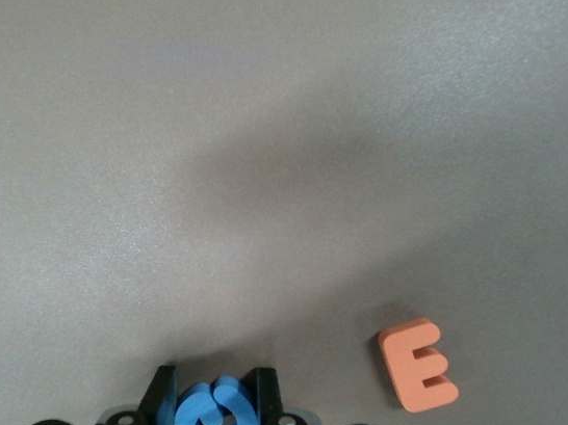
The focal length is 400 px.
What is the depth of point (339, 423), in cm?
15.8
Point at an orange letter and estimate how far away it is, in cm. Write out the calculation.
Location: (417, 367)
Opposite edges: (405, 323), (432, 407)
Size in the image = √((432 − 405)² + (407 − 323)²) = 88 px
Actual size ≈ 3.3 cm
Distance = focal length × actual size ÷ size in the image = 400 × 3.3 ÷ 88 = 15.0 cm
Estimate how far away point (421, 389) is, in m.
0.146
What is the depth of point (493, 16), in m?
0.138
